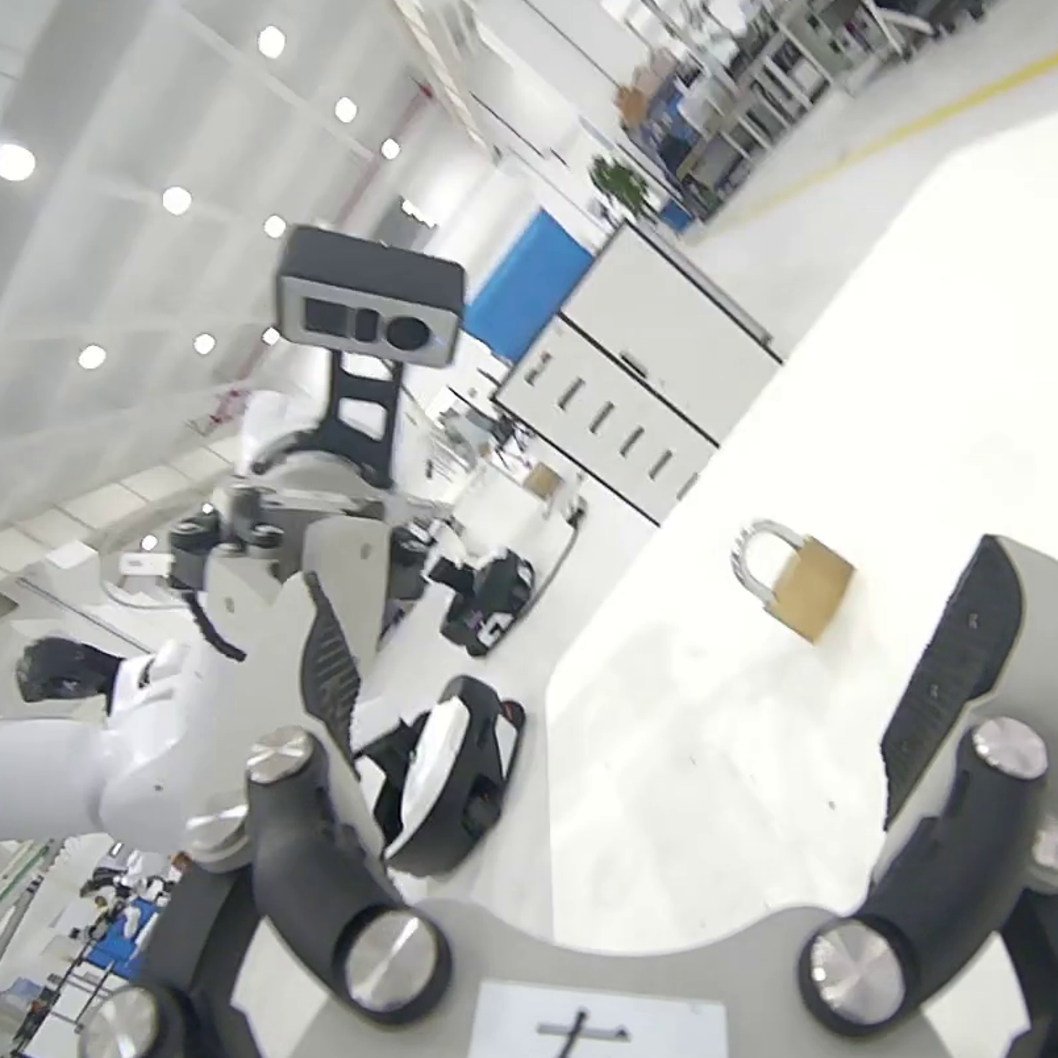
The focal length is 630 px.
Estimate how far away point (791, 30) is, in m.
3.934
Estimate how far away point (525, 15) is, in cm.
402.9
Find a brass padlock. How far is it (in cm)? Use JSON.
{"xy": [798, 579], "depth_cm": 30.8}
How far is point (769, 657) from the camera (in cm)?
33.5
